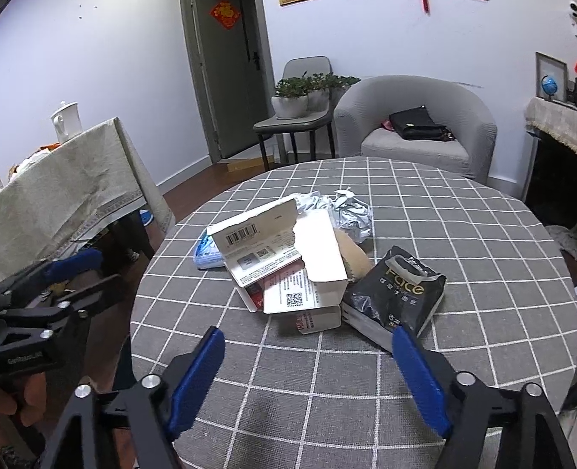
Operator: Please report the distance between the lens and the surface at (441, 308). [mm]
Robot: I'd say 169 mm.
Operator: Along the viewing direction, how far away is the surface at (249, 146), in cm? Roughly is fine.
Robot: Roughly 282 cm from the viewpoint.
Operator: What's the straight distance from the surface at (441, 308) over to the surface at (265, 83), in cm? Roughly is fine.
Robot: About 320 cm.
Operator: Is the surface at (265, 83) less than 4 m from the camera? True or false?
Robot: True
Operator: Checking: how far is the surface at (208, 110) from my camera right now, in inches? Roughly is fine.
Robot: It's about 89 in away.
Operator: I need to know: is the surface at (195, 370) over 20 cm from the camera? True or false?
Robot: False
